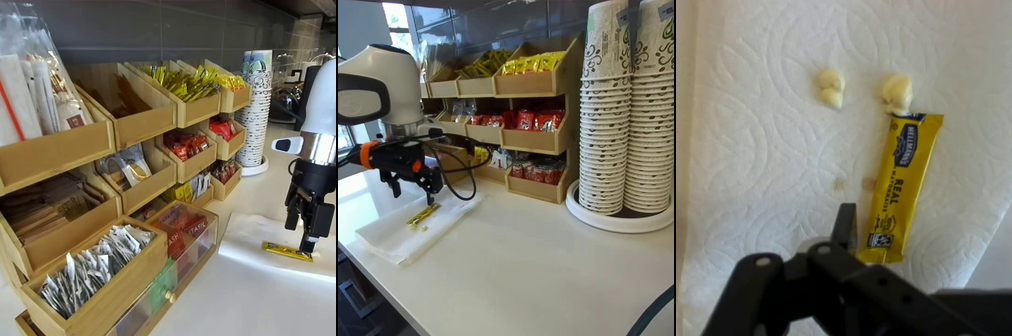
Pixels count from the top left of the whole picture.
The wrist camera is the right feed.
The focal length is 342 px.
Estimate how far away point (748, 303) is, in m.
0.09
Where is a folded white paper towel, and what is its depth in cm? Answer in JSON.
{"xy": [749, 140], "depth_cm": 16.3}
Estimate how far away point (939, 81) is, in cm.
16.0
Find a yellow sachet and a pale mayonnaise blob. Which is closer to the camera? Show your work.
Yellow sachet: pixel (895, 195), depth ≈ 18.1 cm
Pale mayonnaise blob: pixel (896, 91), depth ≈ 15.3 cm
Comparison: 15.3 < 18.1
Closer: pale mayonnaise blob
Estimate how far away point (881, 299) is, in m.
0.08
